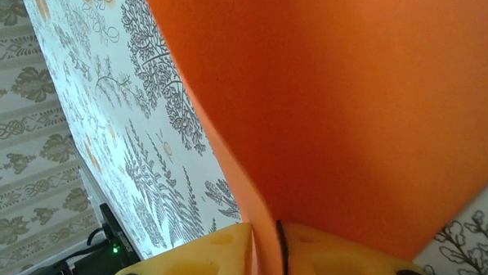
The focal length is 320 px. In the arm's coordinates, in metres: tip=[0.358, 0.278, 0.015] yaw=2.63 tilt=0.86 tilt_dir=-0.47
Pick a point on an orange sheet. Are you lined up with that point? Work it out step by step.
Orange sheet: pixel (347, 51)
Where the gripper would land, going straight down: (286, 222)
Offset right in the picture ≈ 0.016 m
Offset up in the picture ≈ 0.057 m
Picture right, in the arm's axes = (cos(yaw), sin(yaw)) = (cos(2.63), sin(2.63)) = (-0.872, 0.490)
Picture up, in the arm's axes = (-sin(yaw), cos(yaw)) = (-0.490, -0.872)
Move = offset right · picture right + offset up · picture up = 0.016 · (-0.872, 0.490) + 0.057 · (-0.490, -0.872) = (-0.042, -0.042) m
Target = tip + move = (0.358, 0.278) + (-0.042, -0.042) = (0.316, 0.236) m
Length of the move = √((-0.042)² + (-0.042)²) = 0.059 m
Lined up (within 0.02 m)? 0.059 ≥ 0.02, so no
